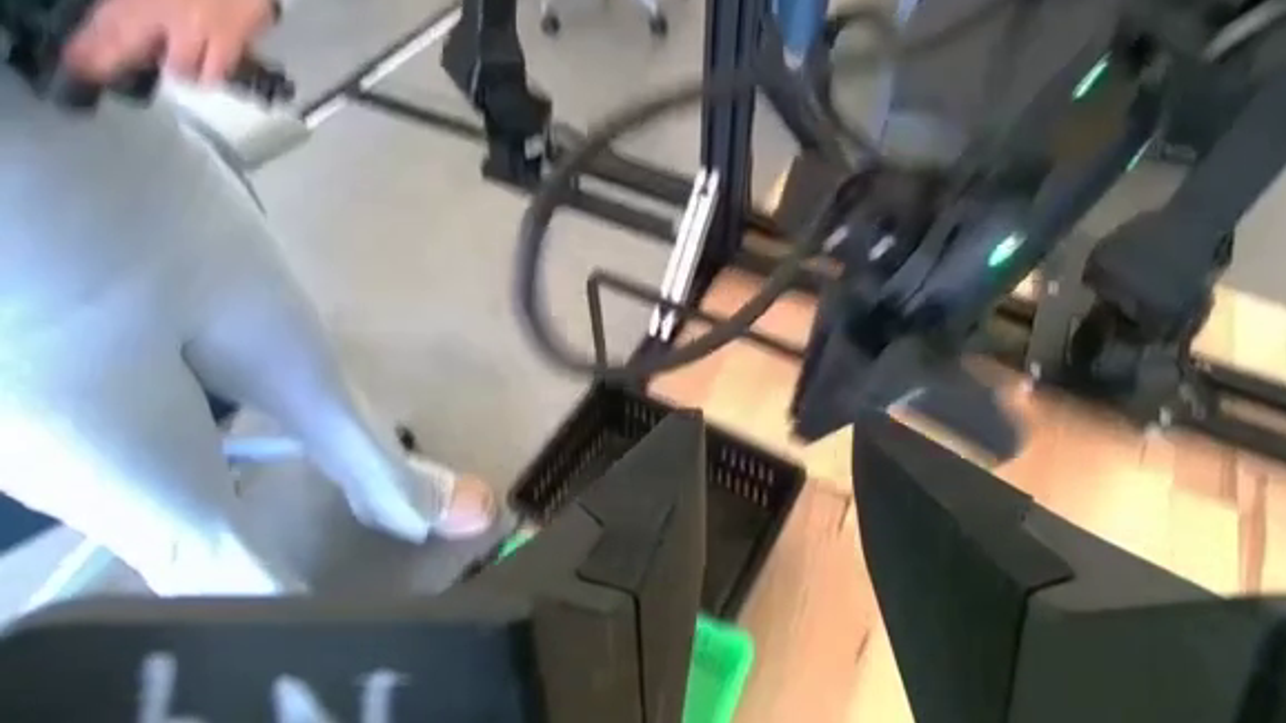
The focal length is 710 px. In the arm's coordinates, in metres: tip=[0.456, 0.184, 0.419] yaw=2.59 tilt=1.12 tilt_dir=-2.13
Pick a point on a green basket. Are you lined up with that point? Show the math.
Green basket: at (724, 648)
Spot straight below the gripper: below the image
Offset right in the image ≈ 0.002 m
Offset up in the image ≈ 0.077 m
Image right, in the arm's axes = (cos(yaw), sin(yaw)) = (cos(2.59), sin(2.59)) = (-0.852, 0.524)
Image up, in the arm's axes = (-sin(yaw), cos(yaw)) = (-0.524, -0.852)
Move = offset right × image right + offset up × image up = 0.002 × (-0.852, 0.524) + 0.077 × (-0.524, -0.852) = (-0.042, -0.065) m
New position = tip + move = (0.456, 0.184) + (-0.042, -0.065) = (0.414, 0.119) m
Length of the move = √((-0.042)² + (-0.065)²) = 0.077 m
Lined up (within 0.02 m)? 0.077 ≥ 0.02, so no
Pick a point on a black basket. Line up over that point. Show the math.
Black basket: at (753, 479)
Spot straight below the gripper: below the image
Offset right in the image ≈ 0.023 m
Offset up in the image ≈ 0.194 m
Image right, in the arm's axes = (cos(yaw), sin(yaw)) = (cos(2.59), sin(2.59)) = (-0.852, 0.524)
Image up, in the arm's axes = (-sin(yaw), cos(yaw)) = (-0.524, -0.852)
Move = offset right × image right + offset up × image up = 0.023 × (-0.852, 0.524) + 0.194 × (-0.524, -0.852) = (-0.121, -0.153) m
New position = tip + move = (0.456, 0.184) + (-0.121, -0.153) = (0.335, 0.031) m
Length of the move = √((-0.121)² + (-0.153)²) = 0.195 m
Lined up already (within 0.02 m)? 0.195 ≥ 0.02, so no
